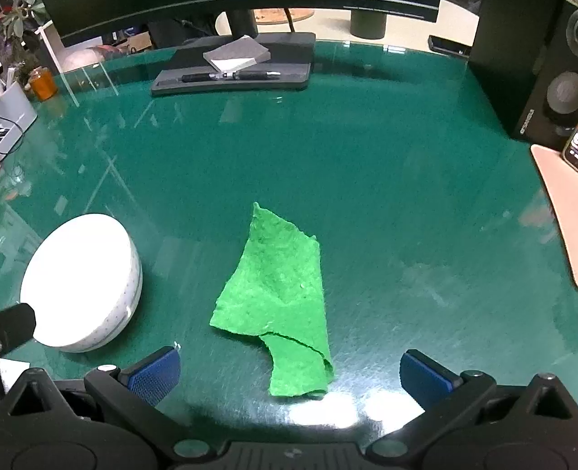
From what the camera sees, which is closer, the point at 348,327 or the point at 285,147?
the point at 348,327

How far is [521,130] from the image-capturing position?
12.73 inches

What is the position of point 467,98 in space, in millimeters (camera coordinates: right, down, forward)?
(238, -191, 385)

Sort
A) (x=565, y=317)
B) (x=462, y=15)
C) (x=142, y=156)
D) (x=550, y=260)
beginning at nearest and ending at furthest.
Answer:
(x=565, y=317) < (x=550, y=260) < (x=142, y=156) < (x=462, y=15)

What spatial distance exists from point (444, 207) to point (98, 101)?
495mm

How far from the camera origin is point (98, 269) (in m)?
0.205

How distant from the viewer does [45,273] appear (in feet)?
0.679

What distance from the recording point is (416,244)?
0.263 metres

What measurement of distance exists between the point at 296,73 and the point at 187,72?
15.3cm

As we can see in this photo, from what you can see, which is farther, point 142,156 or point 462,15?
point 462,15

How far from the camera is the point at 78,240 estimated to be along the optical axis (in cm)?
22.1

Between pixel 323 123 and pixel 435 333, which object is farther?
pixel 323 123

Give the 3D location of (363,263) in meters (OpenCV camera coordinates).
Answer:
(0.058, 0.021, 0.256)

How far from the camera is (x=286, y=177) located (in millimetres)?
310

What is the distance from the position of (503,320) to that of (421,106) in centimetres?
26.9

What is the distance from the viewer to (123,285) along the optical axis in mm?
199

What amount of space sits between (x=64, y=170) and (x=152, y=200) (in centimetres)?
16.7

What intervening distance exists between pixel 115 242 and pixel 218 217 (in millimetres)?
96

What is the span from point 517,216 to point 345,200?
17.4 centimetres

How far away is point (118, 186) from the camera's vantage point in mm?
323

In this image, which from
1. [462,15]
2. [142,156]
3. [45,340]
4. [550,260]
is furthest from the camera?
[462,15]

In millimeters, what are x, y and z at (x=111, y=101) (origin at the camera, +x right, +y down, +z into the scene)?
(-264, -208, 430)

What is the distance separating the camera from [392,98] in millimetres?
380
